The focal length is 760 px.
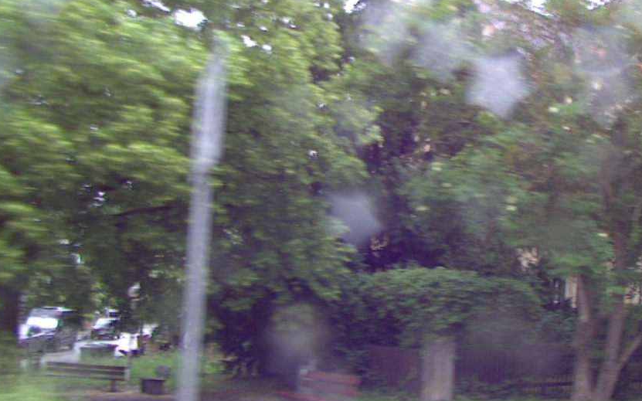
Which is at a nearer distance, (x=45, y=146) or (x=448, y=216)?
(x=45, y=146)

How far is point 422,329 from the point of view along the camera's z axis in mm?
12965

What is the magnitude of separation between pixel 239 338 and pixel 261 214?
333 inches

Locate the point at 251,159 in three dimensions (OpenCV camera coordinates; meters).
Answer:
(-1.12, -0.62, 12.88)

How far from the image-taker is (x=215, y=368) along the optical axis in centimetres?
2392

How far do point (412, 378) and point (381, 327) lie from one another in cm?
220

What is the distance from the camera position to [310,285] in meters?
15.5

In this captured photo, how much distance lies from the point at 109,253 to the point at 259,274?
2.68 meters

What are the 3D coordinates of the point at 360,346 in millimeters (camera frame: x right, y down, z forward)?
(800, 2799, 14986)

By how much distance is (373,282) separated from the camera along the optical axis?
50.5ft

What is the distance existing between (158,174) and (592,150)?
19.5 feet

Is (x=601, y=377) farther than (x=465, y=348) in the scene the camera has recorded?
No

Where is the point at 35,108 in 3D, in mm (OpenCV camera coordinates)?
(-3763, -1130, 10665)

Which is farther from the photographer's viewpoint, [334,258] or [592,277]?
[334,258]

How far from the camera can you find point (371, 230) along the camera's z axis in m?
18.5

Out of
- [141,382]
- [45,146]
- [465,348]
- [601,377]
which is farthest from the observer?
[141,382]

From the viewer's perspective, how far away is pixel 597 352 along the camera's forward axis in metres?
13.3

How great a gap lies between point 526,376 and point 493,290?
325cm

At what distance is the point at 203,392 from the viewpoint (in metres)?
16.1

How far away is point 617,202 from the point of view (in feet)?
36.4

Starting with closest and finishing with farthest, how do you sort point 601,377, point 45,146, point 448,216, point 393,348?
point 45,146, point 448,216, point 601,377, point 393,348

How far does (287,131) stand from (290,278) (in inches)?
102

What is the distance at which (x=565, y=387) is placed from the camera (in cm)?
1348
